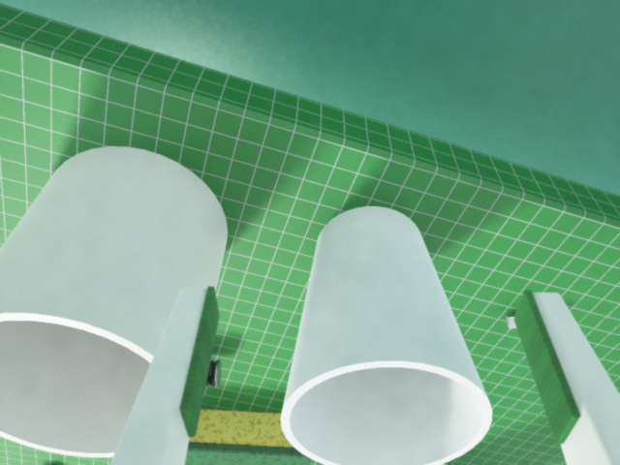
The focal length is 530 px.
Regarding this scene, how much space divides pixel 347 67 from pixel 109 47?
933 millimetres

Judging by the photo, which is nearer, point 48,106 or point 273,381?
point 48,106

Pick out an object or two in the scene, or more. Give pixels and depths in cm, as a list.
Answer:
- cup (373, 325): 17.6 cm
- mug (102, 281): 16.8 cm
- sponge (241, 440): 33.7 cm

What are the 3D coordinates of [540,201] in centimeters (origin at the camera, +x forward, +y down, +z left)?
(23.8, -1.4, -10.4)

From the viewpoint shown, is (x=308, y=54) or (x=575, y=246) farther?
(x=308, y=54)

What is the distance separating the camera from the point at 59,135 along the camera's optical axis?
0.727 feet

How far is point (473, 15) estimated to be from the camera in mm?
1021

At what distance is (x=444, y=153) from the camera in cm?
24.1

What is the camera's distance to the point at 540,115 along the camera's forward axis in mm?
1154

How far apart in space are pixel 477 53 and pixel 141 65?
0.99 metres

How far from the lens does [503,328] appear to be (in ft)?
0.96

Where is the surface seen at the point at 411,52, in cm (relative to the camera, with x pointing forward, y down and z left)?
(107.2, -36.6, -20.6)

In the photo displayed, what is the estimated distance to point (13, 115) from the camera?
0.710 ft

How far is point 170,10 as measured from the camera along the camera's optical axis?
3.380 feet

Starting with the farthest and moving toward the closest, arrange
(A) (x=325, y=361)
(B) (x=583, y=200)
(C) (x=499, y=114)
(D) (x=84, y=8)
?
(C) (x=499, y=114) > (D) (x=84, y=8) > (B) (x=583, y=200) > (A) (x=325, y=361)

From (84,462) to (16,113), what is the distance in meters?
0.30

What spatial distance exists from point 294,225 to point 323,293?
5.4 centimetres

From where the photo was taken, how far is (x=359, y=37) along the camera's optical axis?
3.460 feet
